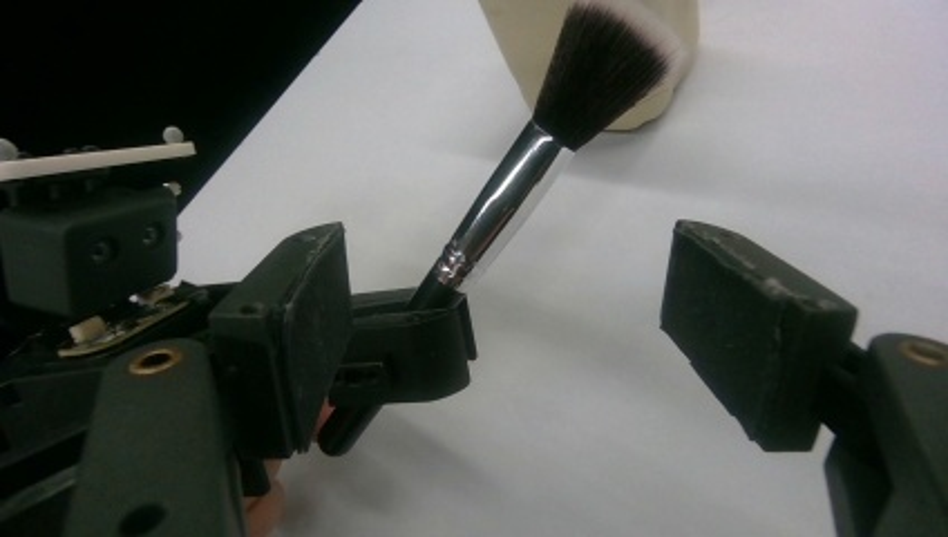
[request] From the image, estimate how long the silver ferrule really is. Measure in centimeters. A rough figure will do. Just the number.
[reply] 5
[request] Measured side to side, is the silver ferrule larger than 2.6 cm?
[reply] No.
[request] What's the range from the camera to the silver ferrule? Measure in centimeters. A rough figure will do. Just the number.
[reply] 12
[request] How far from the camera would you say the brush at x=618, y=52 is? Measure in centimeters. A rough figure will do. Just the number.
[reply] 11
